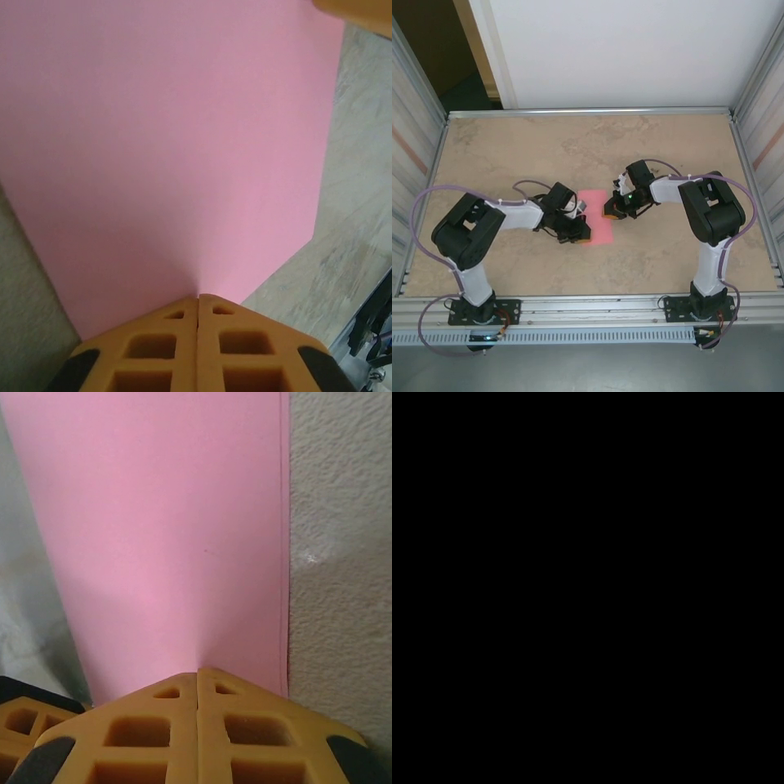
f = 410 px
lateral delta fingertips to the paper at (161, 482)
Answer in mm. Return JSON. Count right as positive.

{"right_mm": -8}

